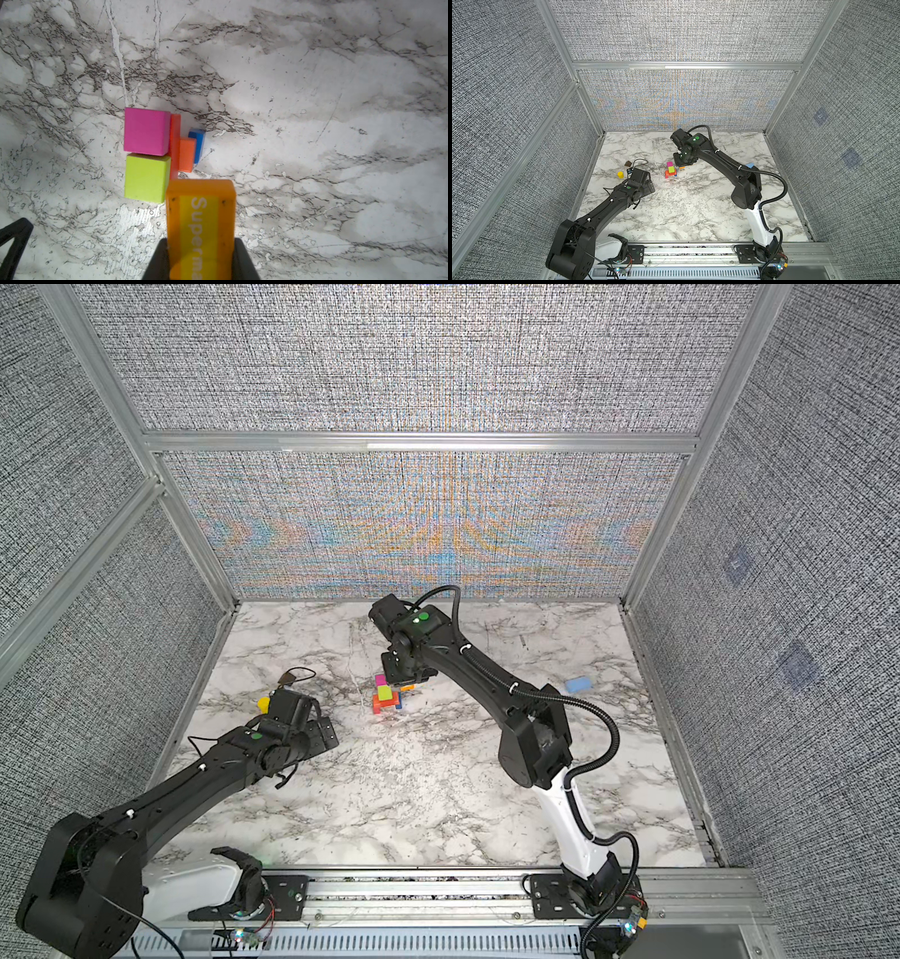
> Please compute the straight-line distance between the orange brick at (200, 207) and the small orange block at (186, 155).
10.9 centimeters.
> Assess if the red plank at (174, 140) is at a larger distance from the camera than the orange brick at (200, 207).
Yes.
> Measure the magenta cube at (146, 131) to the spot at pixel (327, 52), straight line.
19.5 centimeters.
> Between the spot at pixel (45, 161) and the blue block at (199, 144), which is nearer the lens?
The blue block at (199, 144).
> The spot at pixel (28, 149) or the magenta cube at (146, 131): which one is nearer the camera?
The magenta cube at (146, 131).
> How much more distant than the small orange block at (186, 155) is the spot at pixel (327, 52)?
3.4 centimeters.
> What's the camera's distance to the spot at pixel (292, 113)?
22.0 centimeters.
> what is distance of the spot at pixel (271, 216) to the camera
23.4 centimeters.
